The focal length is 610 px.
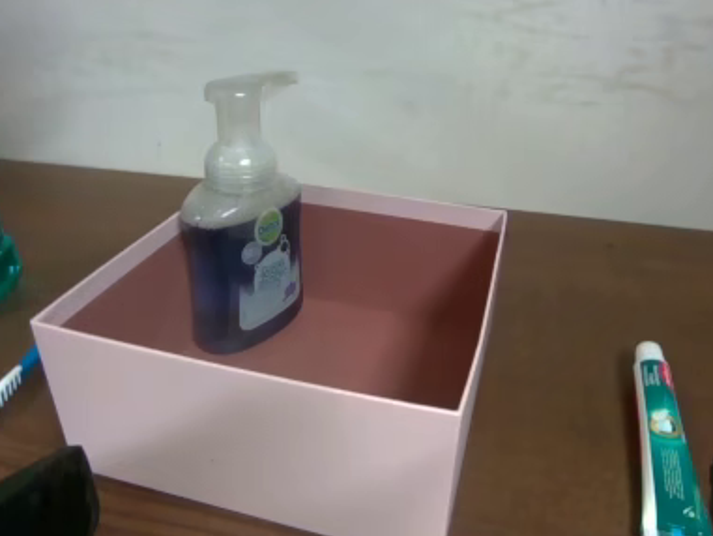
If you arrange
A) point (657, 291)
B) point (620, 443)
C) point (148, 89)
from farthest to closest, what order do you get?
1. point (148, 89)
2. point (657, 291)
3. point (620, 443)

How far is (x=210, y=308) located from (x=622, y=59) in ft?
1.36

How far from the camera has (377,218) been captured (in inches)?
16.03

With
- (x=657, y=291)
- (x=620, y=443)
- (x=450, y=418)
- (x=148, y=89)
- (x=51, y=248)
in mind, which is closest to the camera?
(x=450, y=418)

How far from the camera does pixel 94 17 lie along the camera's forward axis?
613 millimetres

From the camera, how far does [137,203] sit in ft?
2.01

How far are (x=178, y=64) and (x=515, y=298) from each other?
409 mm

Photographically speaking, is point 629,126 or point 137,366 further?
point 629,126

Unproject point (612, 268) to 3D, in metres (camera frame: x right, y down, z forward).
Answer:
(0.222, 0.001, 0.513)

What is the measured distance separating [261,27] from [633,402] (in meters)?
0.46

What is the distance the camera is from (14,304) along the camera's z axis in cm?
45.2

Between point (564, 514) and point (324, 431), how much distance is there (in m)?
0.14

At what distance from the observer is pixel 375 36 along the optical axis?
1.850 ft

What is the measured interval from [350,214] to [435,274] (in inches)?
2.78

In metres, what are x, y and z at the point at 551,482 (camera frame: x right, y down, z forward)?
(0.102, 0.112, 0.313)

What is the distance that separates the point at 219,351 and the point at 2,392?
0.400 ft

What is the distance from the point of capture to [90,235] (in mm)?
548

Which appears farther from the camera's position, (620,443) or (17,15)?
(17,15)

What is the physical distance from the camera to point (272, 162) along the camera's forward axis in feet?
1.20

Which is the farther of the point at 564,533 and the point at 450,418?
the point at 564,533

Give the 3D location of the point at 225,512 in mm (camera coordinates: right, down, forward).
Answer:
(-63, 118, 297)

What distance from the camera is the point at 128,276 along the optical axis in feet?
1.08

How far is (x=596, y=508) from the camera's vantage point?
11.78 inches
